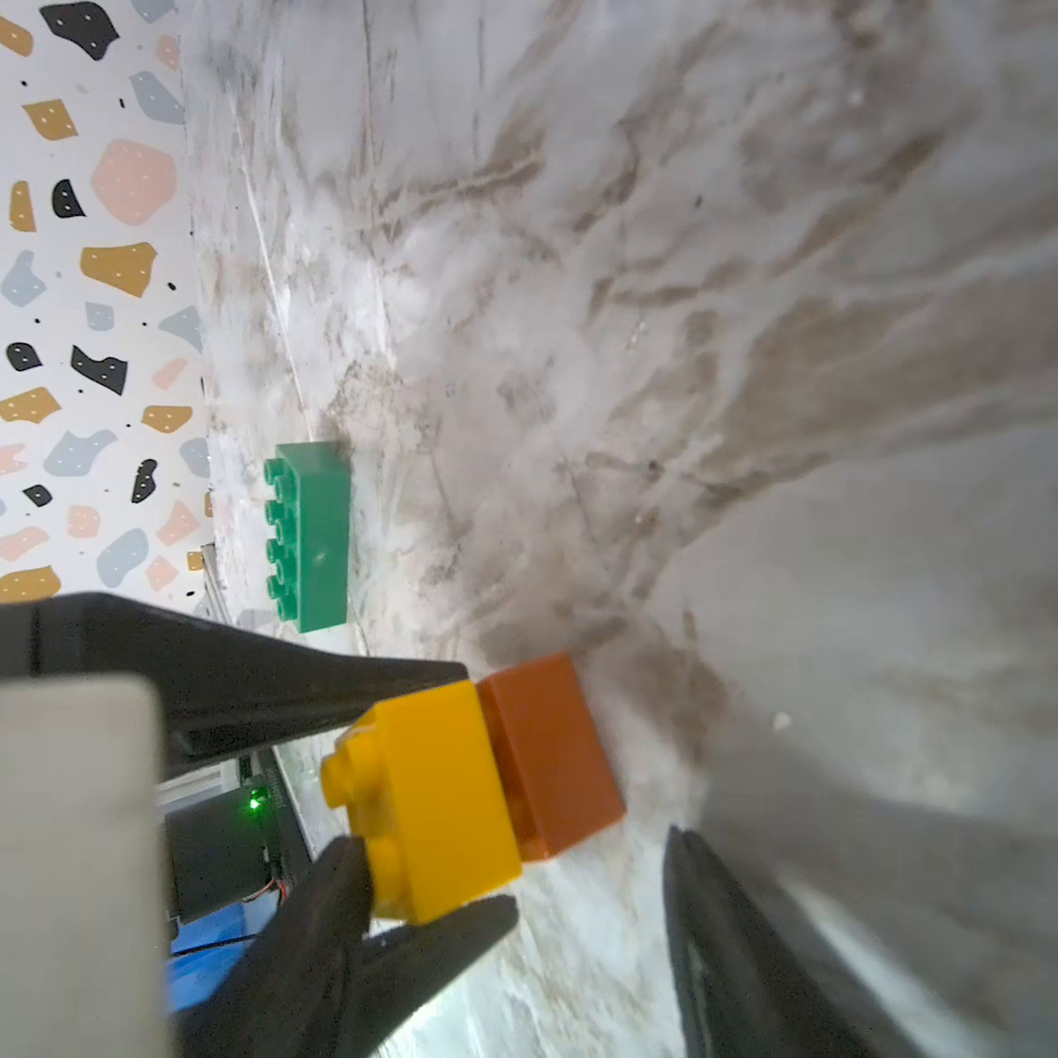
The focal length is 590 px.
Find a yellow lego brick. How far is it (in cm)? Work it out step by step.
Location: (410, 769)
Opposite edges: (350, 826), (501, 786)
Span in pixels = √((501 - 350)² + (826 - 786)²) = 156 px
Real span ≈ 2.7 cm
Distance = focal length × real span / span in pixels = 590 × 2.7 / 156 = 10.2 cm
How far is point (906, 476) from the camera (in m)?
0.067
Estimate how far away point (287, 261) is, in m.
0.254
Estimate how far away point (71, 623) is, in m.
0.095
